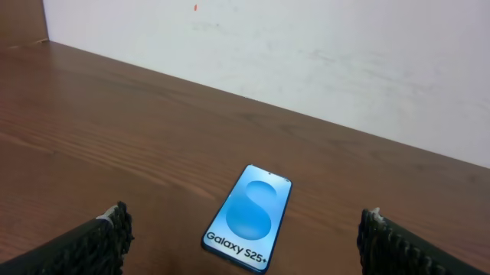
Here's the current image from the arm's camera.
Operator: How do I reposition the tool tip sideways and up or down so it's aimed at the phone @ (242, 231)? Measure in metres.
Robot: left by 0.005 / down by 0.146
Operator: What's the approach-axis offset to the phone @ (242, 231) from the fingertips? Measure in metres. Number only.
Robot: 0.133
